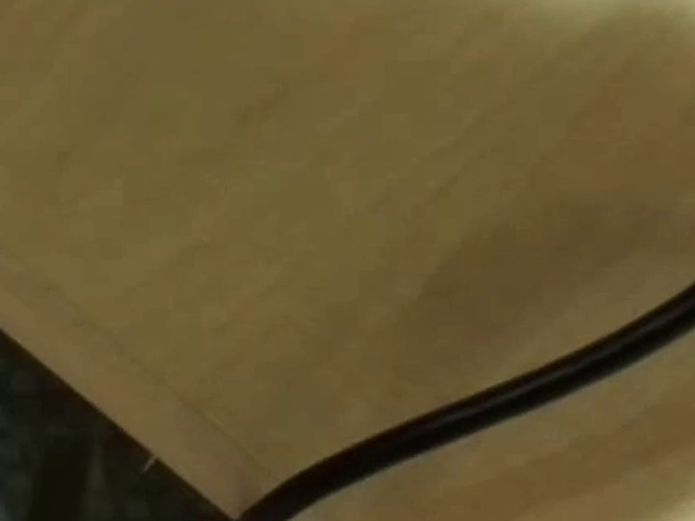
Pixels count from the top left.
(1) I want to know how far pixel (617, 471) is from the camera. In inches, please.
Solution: It's about 11.5 inches away.
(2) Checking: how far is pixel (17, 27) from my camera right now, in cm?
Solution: Somewhere near 25.1 centimetres.
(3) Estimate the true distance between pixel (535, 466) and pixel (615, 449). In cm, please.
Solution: I get 1.9 centimetres.
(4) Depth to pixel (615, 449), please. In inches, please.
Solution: That's 11.4 inches.
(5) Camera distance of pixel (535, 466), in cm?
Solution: It's about 29.1 centimetres away.
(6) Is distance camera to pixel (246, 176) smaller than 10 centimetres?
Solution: No
